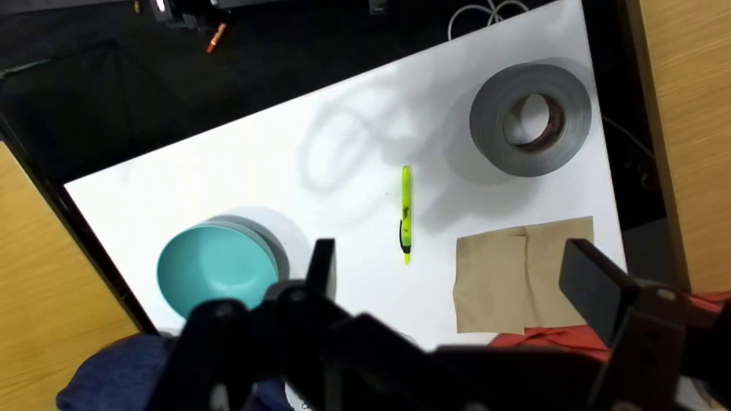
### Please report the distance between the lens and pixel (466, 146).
0.598 meters.

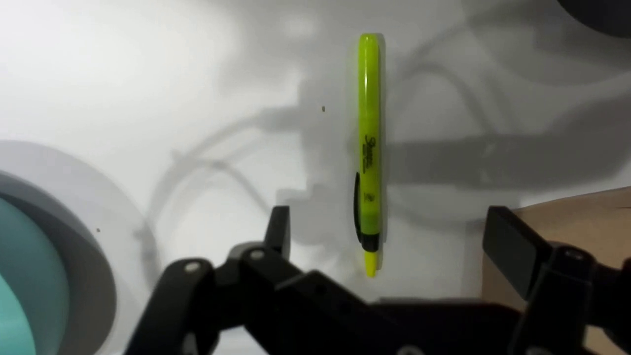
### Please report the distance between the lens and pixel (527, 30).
0.211 meters.

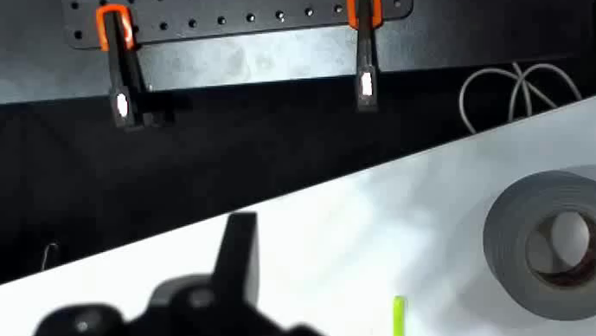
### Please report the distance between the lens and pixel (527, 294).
0.618 meters.

